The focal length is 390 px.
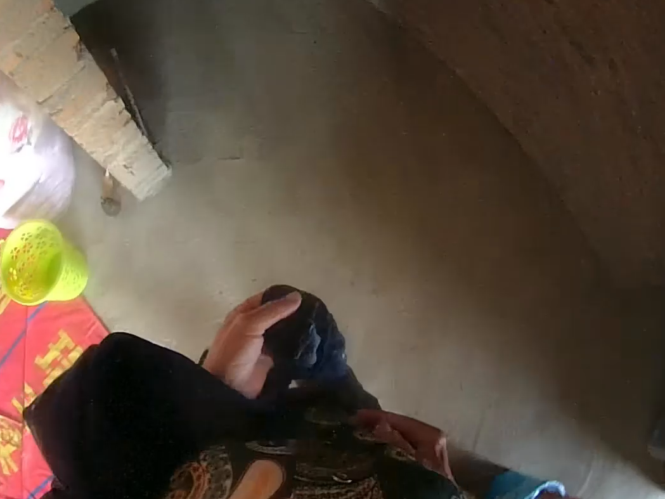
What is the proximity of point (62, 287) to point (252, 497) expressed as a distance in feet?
3.870

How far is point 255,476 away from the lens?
219mm

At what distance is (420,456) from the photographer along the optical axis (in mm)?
329

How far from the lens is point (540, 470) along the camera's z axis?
4.338 feet

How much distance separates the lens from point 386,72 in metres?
1.480

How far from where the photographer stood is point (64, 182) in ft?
3.731

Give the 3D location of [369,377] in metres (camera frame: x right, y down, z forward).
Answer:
(0.137, 0.451, 1.331)

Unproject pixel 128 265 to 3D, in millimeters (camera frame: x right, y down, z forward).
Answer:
(-719, 48, 1243)

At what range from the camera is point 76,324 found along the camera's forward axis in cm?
118.6

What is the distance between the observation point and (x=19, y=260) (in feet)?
3.126

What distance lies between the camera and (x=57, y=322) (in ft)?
3.890

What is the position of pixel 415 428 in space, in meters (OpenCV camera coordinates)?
(0.088, 0.177, 0.356)

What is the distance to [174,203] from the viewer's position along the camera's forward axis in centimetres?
132.5
